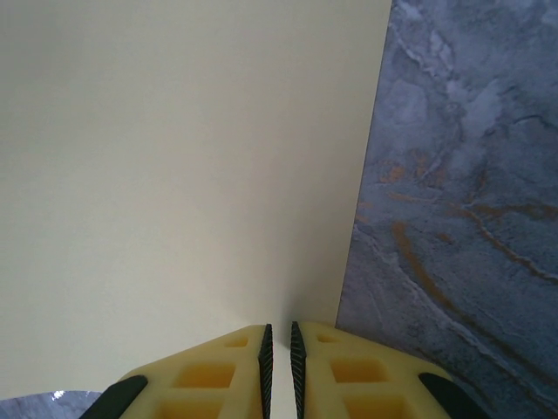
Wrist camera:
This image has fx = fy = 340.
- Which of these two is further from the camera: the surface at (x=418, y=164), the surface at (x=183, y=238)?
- the surface at (x=183, y=238)
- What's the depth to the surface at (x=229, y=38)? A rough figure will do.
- about 87 mm
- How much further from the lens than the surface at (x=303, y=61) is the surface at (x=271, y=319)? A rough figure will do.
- about 20 mm
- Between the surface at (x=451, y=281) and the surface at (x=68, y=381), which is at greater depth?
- the surface at (x=68, y=381)
